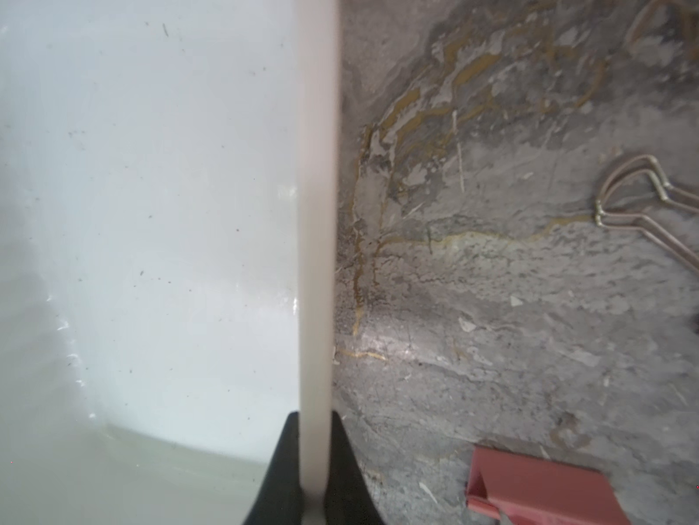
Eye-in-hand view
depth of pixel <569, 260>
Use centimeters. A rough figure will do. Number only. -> 11
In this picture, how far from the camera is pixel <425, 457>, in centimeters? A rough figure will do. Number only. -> 15
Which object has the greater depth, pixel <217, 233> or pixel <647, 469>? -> pixel <647, 469>
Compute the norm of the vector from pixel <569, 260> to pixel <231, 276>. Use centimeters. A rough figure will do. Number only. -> 13
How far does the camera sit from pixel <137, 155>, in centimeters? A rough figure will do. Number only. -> 10
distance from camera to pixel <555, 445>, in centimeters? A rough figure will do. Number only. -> 14
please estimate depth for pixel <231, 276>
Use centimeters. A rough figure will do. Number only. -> 12
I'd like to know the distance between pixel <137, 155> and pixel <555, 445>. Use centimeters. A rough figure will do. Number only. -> 20
